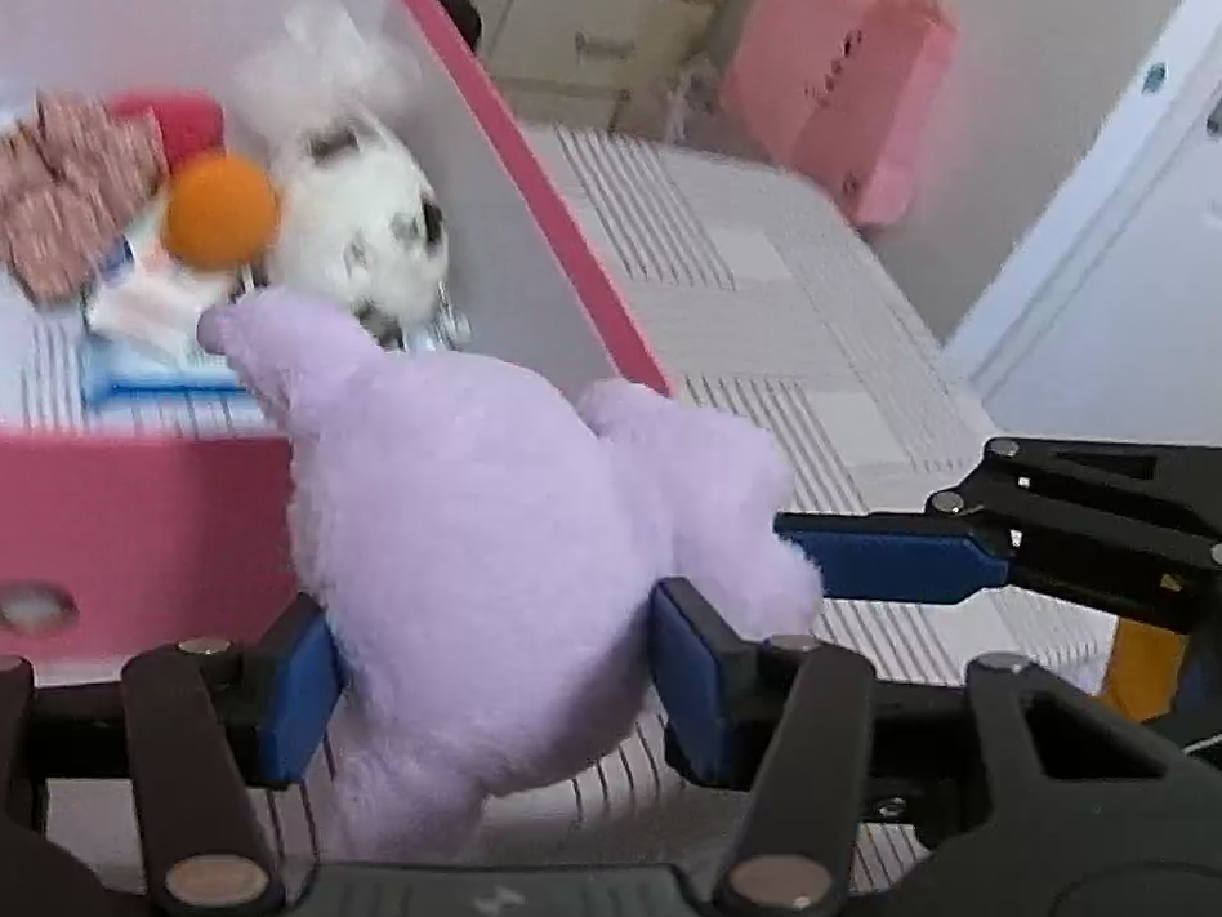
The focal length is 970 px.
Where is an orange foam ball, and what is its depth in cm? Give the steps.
Pixel: (222, 213)
Edges: (213, 270), (231, 155)
Span in the image = sqrt((231 - 213)**2 + (270 - 155)**2) = 116 px
Actual span ~ 4.2 cm
Depth = focal length * actual span / span in the image = 970 * 4.2 / 116 = 35.1 cm
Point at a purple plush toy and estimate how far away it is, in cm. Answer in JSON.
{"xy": [486, 534], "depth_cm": 13.9}
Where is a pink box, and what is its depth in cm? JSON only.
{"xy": [143, 539], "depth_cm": 22.1}
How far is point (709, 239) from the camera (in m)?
0.56
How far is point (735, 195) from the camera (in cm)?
62.0
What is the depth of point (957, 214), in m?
1.01
